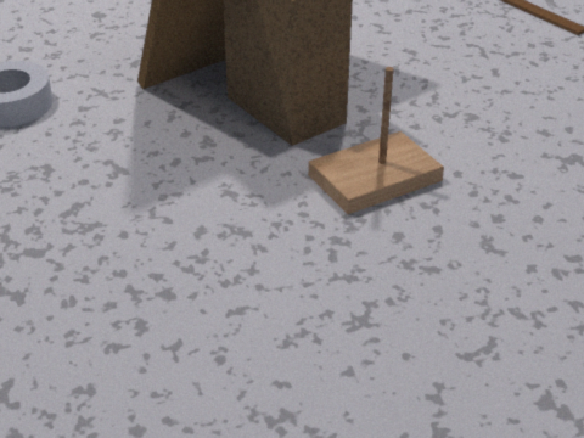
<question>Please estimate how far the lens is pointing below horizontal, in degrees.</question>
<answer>38 deg</answer>
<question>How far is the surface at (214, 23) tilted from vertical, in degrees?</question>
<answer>24 deg</answer>
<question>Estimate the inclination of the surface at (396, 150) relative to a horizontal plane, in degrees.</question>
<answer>0 deg</answer>
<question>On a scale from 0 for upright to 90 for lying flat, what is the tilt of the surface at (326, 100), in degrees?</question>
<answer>0 deg</answer>
